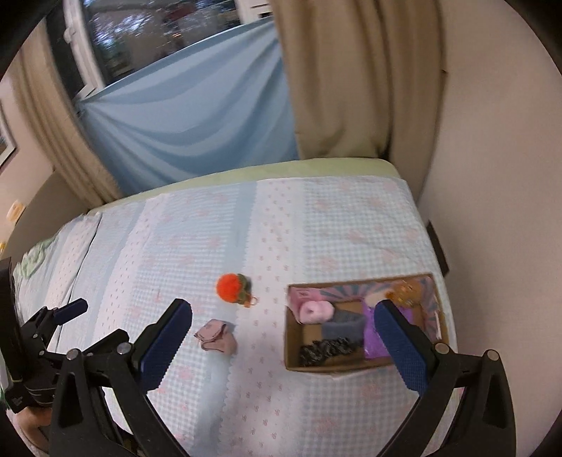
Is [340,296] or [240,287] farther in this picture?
[240,287]

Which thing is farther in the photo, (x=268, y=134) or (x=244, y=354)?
(x=268, y=134)

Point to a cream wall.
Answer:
[498,175]

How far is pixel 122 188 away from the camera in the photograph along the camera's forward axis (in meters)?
1.142

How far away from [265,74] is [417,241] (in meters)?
0.846

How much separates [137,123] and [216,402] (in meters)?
1.254

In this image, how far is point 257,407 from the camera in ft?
1.200

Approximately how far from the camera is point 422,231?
548 millimetres

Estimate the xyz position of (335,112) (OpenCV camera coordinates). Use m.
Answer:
(0.191, -0.448, 0.665)

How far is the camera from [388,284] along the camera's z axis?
398 millimetres

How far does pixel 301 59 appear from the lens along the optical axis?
0.516 metres

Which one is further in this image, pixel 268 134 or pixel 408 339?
pixel 268 134

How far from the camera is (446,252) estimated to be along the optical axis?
650 millimetres

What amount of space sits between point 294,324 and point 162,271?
0.482 meters

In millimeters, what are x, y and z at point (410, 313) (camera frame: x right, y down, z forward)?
(269, 158, 375)

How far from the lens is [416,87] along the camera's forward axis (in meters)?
0.505

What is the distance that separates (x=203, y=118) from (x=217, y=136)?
124mm

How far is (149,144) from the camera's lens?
37.55 inches
